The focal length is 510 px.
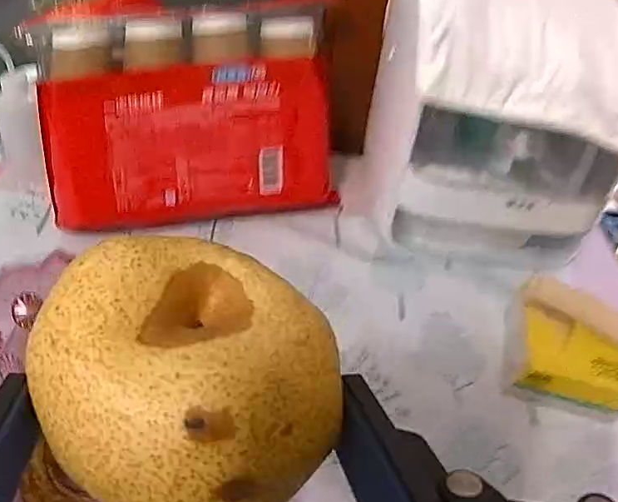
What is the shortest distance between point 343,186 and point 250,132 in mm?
157

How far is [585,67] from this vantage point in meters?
0.355

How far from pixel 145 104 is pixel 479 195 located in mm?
310

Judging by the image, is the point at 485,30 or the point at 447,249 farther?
the point at 447,249

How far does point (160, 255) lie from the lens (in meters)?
0.105

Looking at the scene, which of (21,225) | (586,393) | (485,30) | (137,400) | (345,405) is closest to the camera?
(137,400)

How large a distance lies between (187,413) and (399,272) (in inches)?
17.33

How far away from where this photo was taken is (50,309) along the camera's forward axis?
0.098 m

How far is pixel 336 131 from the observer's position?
62.6 centimetres

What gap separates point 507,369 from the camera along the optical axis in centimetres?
43.5

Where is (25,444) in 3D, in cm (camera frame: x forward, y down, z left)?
(9.0, 4.2, 5.8)

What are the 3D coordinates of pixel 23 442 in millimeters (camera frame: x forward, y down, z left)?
(89, 41, 58)

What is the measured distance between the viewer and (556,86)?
356 mm

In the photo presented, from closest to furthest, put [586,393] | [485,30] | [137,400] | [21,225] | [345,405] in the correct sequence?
1. [137,400]
2. [345,405]
3. [485,30]
4. [586,393]
5. [21,225]

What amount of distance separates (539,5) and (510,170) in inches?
5.98

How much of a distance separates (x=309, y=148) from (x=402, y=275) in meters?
0.155

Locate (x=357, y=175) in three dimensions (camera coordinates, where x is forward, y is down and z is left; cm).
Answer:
(61.1, -9.0, -6.0)

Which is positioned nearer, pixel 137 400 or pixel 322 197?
pixel 137 400

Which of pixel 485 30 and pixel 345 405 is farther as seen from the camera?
pixel 485 30

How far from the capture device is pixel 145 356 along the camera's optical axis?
0.287ft

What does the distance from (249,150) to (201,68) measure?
9.1 cm

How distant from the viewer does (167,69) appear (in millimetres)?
421

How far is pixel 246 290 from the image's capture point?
0.106 metres
